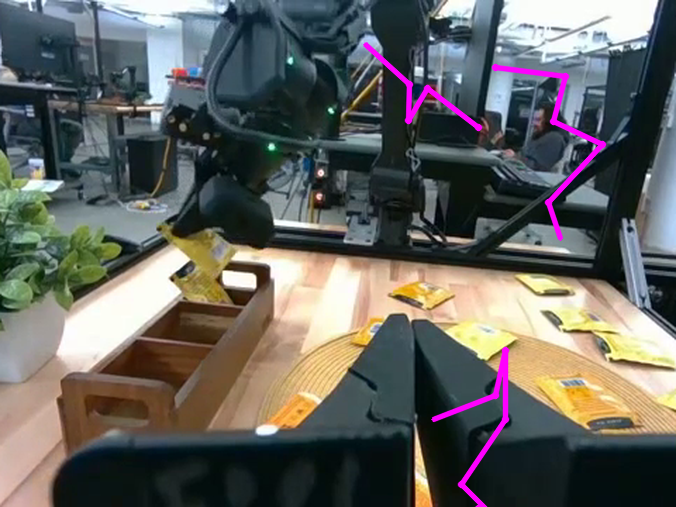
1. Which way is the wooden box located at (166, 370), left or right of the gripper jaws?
left
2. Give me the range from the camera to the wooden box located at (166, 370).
around 15.3 inches
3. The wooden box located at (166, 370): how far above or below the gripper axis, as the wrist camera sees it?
down: 6.6 inches
